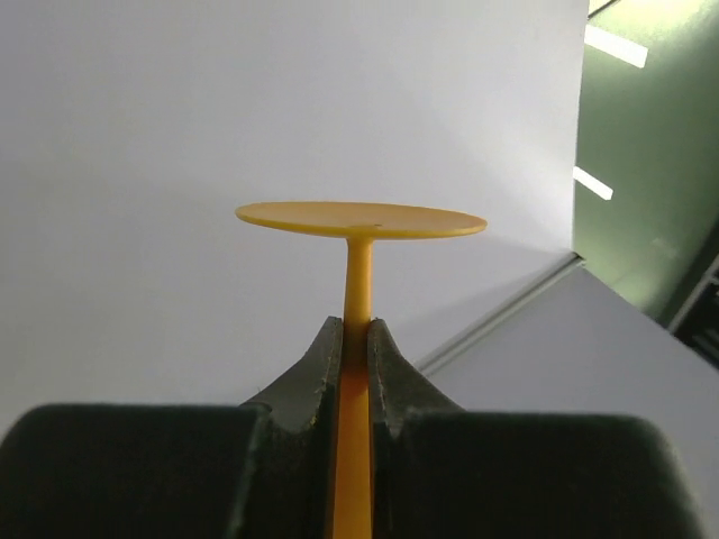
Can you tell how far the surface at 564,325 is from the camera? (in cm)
About 88.8 centimetres
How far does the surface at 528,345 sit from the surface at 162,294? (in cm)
About 70.9 centimetres
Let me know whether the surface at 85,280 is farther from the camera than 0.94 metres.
No
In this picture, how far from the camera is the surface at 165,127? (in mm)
About 343 millimetres
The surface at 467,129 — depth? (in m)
About 0.539 metres
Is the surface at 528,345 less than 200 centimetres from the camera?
Yes
